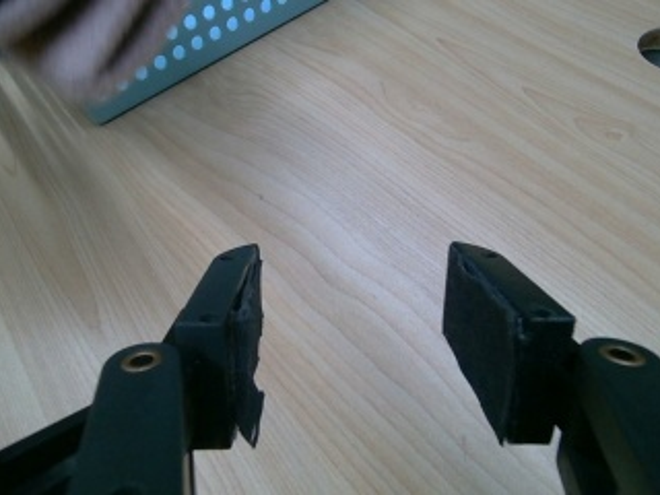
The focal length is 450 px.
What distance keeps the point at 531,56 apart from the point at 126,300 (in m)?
0.307

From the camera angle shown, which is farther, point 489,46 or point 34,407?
point 489,46

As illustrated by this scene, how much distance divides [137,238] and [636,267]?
0.879 ft

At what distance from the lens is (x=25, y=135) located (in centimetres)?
31.0

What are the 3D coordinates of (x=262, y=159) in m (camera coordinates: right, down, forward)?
(-0.042, -0.055, 0.282)

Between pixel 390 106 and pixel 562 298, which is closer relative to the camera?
pixel 562 298

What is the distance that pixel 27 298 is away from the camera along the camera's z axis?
241 mm

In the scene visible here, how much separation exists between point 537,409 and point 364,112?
0.827 ft

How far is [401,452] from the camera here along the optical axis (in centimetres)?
19.1

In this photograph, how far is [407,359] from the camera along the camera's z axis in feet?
0.693

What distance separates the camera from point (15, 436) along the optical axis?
20.3 cm

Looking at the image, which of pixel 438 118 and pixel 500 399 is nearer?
pixel 500 399

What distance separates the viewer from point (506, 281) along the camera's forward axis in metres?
0.082

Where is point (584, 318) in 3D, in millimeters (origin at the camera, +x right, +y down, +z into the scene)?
(121, 34, 217)

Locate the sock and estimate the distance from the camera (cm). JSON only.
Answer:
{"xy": [56, 34], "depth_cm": 12.9}

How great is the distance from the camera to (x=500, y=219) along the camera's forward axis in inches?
9.76

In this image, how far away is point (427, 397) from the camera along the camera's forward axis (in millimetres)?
202

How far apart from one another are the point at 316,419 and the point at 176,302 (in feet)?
0.312
